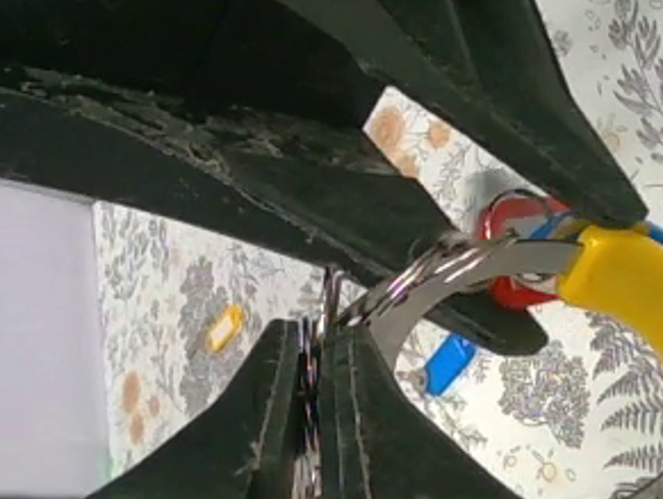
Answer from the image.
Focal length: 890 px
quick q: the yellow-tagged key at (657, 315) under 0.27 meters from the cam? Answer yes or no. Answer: Yes.
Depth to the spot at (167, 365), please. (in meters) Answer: 0.814 meters.
